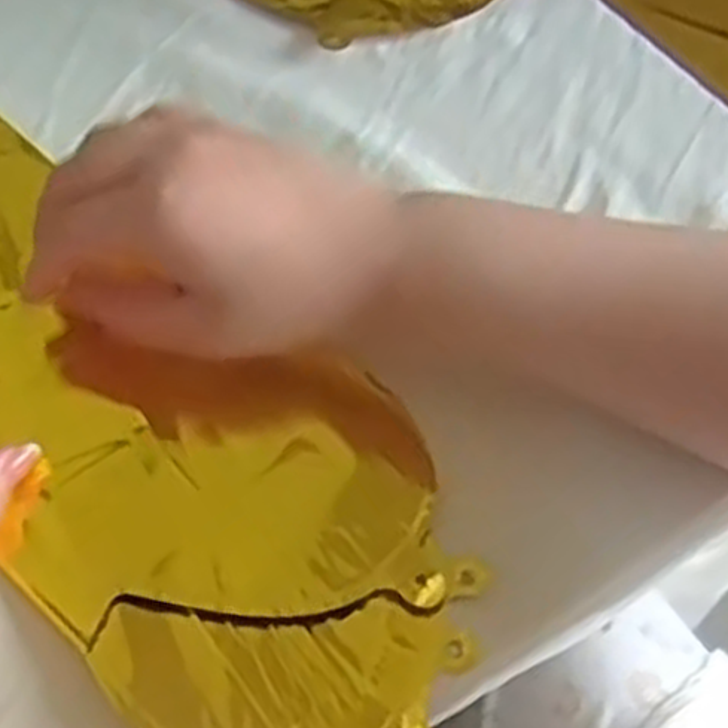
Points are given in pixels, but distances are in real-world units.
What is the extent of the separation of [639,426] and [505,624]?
92 mm

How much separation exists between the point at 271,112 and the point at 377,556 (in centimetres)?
21.4

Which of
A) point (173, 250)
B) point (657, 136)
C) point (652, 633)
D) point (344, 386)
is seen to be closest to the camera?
point (173, 250)

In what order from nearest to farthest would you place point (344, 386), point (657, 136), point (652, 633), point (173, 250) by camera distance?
1. point (173, 250)
2. point (344, 386)
3. point (657, 136)
4. point (652, 633)

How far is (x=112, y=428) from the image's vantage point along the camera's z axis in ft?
1.47

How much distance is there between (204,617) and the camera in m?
0.41

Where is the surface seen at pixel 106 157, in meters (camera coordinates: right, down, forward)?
(-0.092, -0.074, 0.421)

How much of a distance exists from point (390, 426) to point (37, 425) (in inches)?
5.27

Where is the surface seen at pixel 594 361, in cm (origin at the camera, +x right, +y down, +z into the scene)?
(8.1, -0.1, 42.4)

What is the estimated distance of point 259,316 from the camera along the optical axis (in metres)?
0.41

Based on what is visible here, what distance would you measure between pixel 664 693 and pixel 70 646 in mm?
325

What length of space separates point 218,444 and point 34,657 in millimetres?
97

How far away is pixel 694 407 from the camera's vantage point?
0.42 meters

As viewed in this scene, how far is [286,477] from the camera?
0.43m

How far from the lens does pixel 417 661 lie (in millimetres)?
408

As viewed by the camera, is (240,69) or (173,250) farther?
(240,69)

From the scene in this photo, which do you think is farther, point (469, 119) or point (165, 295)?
point (469, 119)

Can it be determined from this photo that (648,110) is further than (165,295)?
Yes

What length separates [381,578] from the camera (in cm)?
41.8

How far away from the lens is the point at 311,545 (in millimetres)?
423

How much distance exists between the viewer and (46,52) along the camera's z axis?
1.787 ft

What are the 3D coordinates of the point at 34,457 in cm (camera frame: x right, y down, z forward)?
(-12.0, 3.4, 43.5)
